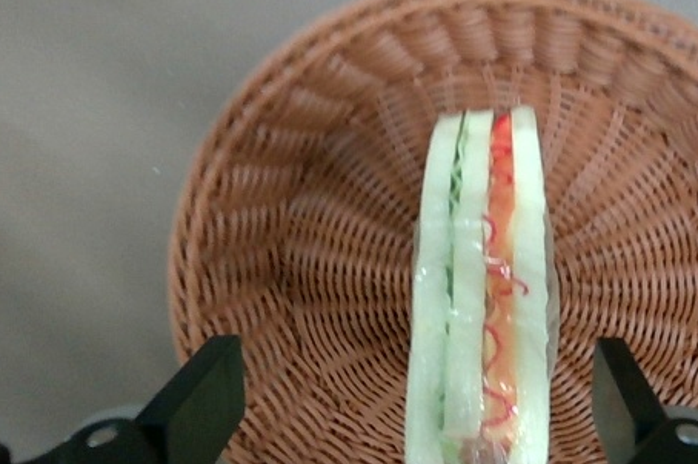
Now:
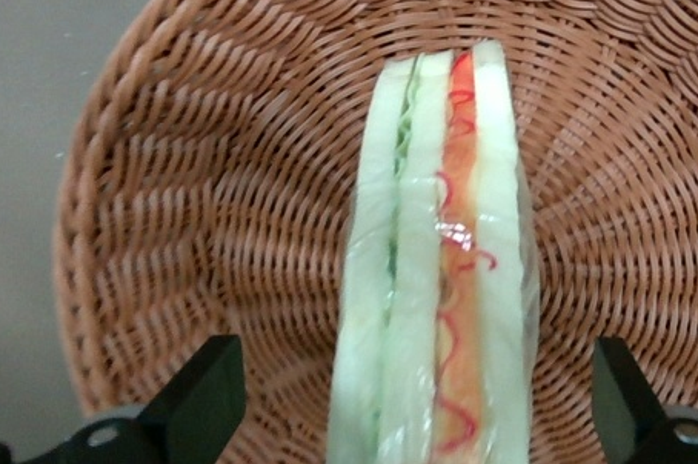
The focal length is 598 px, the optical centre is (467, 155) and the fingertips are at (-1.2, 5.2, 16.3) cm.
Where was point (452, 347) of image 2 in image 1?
[496, 351]
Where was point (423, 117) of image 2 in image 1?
[471, 168]
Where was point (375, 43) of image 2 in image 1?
[429, 97]
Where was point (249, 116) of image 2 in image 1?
[322, 149]
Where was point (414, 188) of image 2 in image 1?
[466, 228]
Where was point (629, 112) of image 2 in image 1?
[631, 165]
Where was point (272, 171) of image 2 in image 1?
[338, 194]
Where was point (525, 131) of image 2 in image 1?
[547, 177]
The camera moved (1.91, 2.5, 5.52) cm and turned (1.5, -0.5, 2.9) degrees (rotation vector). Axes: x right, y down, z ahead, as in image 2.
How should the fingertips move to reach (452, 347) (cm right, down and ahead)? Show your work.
Match in image 1: (496, 351)
Lens distortion: small
With the camera's turn undone = (496, 351) rotated by (-1.5, 0.5, -2.9) degrees = (512, 367)
Parallax in x = 512 - 452 = 60 px
Pixels from centre = 512 - 467 = 45 px
Depth = (focal length * move right - pixels from centre * move ahead) / parallax = (598 * 1.91 - 45 * 5.52) / 60 = (1142.18 - 248.4) / 60 = 893.78 / 60 = 14.9 cm
Right of the camera = (x - centre x) * depth / focal length = (452 - 467) * 14.9 / 598 = -0.4 cm
Down from the camera = (y - centre y) * depth / focal length = (347 - 155) * 14.9 / 598 = 4.8 cm
Offset = (right, down, depth) - fingertips = (-0.4, 4.8, 14.9) - (-1.2, 5.2, 16.3) = (0.8, -0.4, -1.4) cm
Between the fingers? yes
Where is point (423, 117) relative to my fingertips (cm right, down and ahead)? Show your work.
Match in image 1: (471, 168)
Lens distortion: small
With the camera's turn undone = (471, 168) rotated by (-1.5, 0.5, -2.9) degrees = (477, 183)
Parallax in y = 183 - 117 = 66 px
Pixels from centre = 183 - 155 = 28 px
Depth = (focal length * move down - pixels from centre * move ahead) / parallax = (598 * 2.5 - 28 * 5.52) / 66 = (1495 - 154.56) / 66 = 1340.44 / 66 = 20.3 cm
Right of the camera = (x - centre x) * depth / focal length = (423 - 467) * 20.3 / 598 = -1.5 cm
Down from the camera = (y - centre y) * depth / focal length = (117 - 155) * 20.3 / 598 = -1.3 cm
Offset = (right, down, depth) - fingertips = (-1.5, -1.3, 20.3) - (-1.2, 5.2, 16.3) = (-0.3, -6.5, 4.0) cm
Between the fingers? no
